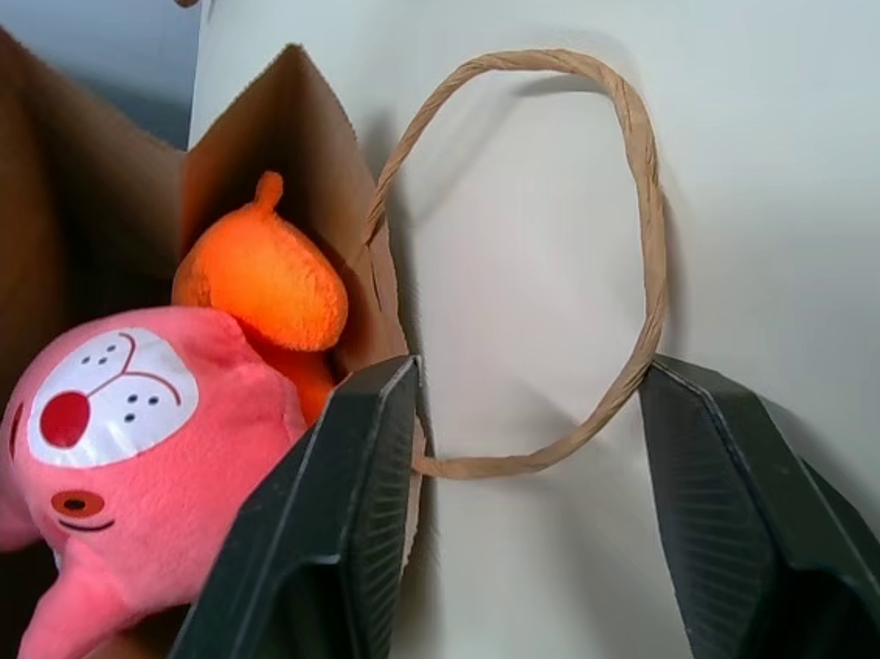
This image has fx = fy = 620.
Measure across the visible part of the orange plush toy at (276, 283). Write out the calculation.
Physical size ~ 5.1 cm
Endpoints: (212, 225), (338, 339)
Apparent size = sqrt((338 - 212)**2 + (339 - 225)**2) = 170 px
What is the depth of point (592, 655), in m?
0.10
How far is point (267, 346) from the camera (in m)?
0.17
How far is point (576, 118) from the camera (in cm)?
12.4
